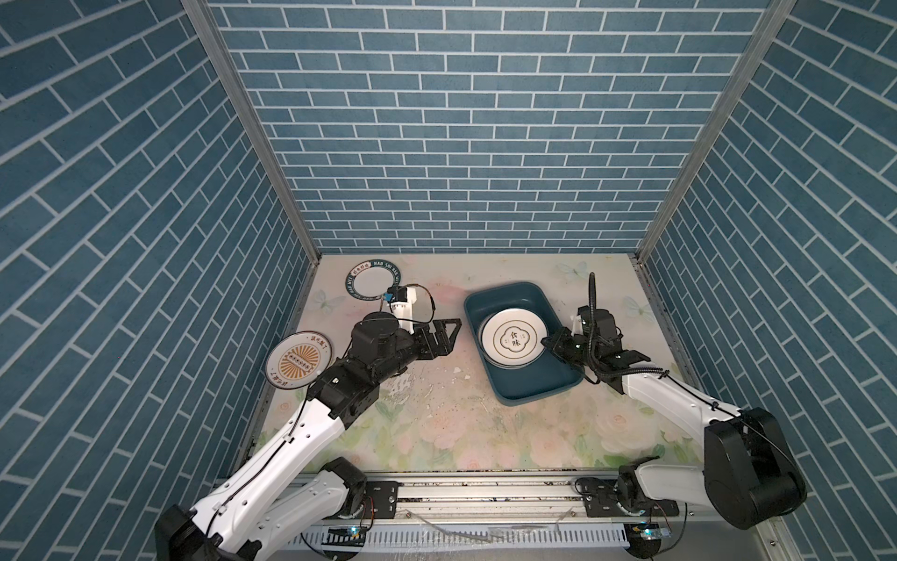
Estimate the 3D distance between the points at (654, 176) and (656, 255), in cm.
29.4
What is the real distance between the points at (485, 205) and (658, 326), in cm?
66.2
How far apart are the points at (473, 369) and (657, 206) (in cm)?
80.6
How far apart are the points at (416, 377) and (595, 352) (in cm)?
48.6
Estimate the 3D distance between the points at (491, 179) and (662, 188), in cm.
54.3
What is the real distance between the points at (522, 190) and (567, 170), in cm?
14.5
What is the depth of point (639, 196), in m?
1.098
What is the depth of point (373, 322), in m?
0.544
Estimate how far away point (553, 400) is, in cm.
90.3
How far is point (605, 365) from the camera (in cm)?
65.9
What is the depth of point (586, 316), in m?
0.711
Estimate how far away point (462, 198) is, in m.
1.105
